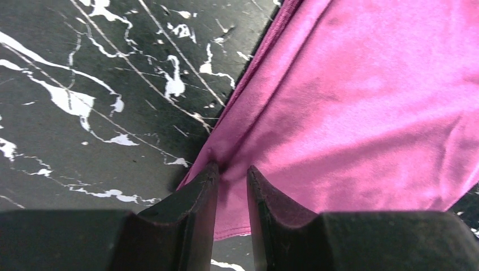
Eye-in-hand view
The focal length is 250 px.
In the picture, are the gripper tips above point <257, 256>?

yes

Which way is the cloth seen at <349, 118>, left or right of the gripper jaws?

right

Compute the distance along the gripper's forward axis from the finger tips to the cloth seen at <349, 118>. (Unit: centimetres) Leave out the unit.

2.7

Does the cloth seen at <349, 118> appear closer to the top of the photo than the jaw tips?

yes

